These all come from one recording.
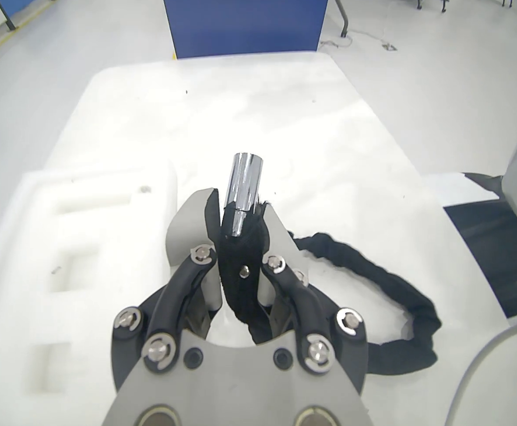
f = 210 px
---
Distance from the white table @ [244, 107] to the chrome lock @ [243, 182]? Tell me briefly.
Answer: 0.335 m
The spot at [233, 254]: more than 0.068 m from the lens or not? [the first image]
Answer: yes
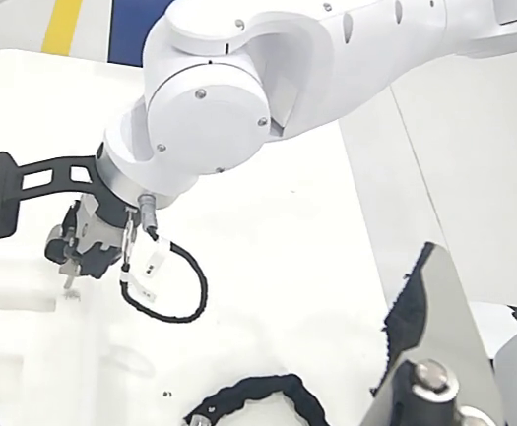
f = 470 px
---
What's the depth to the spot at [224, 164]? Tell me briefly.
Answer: That's 0.304 m.
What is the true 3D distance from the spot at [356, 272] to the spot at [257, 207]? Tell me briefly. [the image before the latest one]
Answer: That's roughly 0.177 m.
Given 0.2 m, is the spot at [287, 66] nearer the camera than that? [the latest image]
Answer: no
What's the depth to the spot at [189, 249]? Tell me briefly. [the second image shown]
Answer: Its depth is about 0.604 m.
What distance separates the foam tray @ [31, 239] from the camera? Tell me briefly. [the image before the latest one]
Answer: Somewhere near 0.207 m.
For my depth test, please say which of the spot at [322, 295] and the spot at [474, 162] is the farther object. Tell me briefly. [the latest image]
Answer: My answer is the spot at [474, 162].
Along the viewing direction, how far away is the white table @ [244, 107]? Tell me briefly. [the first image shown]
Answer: Somewhere near 0.404 m.
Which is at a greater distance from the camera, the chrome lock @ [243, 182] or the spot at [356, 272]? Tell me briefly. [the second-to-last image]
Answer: Farther: the spot at [356, 272]
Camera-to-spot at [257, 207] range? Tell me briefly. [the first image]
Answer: It's 0.126 m away.
